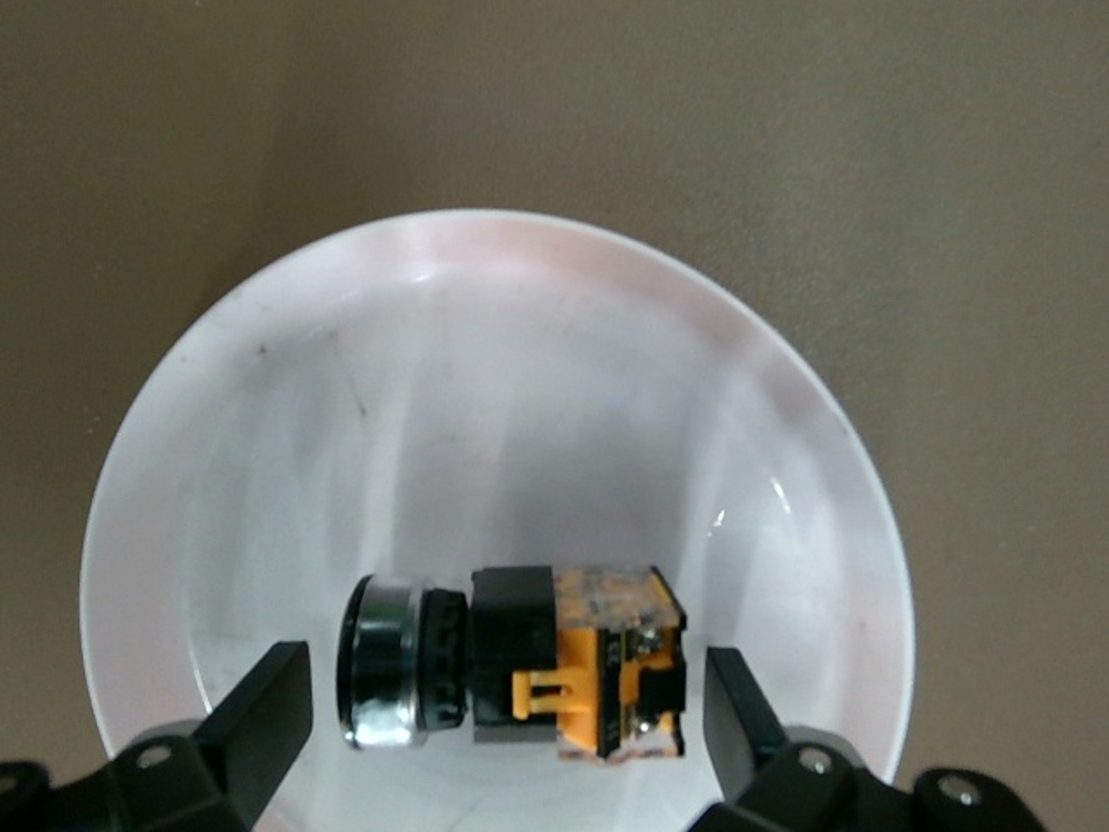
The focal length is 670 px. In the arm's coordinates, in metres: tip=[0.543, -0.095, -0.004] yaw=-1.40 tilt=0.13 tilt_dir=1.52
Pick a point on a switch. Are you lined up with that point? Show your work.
Switch: pixel (512, 663)
Spot straight below the gripper: (514, 662)
Offset right in the picture ≈ 0.006 m
Offset up in the picture ≈ 0.017 m
Picture right, in the arm's axes = (cos(yaw), sin(yaw)) = (cos(-1.40), sin(-1.40)) = (0.170, -0.985)
Picture up, in the arm's axes = (-sin(yaw), cos(yaw)) = (0.985, 0.170)
Move = offset right × picture right + offset up × picture up = 0.006 × (0.170, -0.985) + 0.017 × (0.985, 0.170) = (0.018, -0.003) m
Target = tip + move = (0.543, -0.095) + (0.018, -0.003) = (0.561, -0.098) m
Length of the move = √(0.018² + (-0.003)²) = 0.018 m
Lined up (within 0.02 m)? 0.018 < 0.02, so yes
